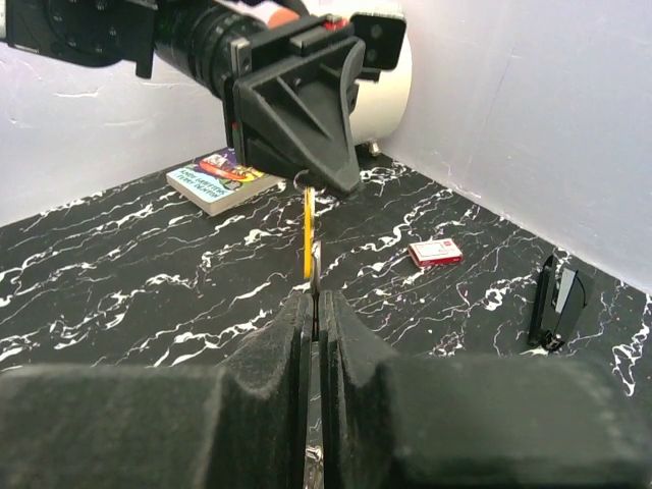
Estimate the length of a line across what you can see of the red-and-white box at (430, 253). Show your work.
Real size ≈ 7.3 cm
Edges: (411, 256), (459, 249)
Size in the image = √((459 - 411)² + (256 - 249)²) = 49 px
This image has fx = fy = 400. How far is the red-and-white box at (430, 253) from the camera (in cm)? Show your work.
Depth = focal length · real size / size in the image = 400 · 7.3 / 49 = 59.6 cm
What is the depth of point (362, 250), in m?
0.591
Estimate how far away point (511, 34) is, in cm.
57.2
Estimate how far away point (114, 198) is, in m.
0.654
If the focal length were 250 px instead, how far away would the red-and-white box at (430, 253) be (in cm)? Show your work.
Depth = focal length · real size / size in the image = 250 · 7.3 / 49 = 37.2 cm
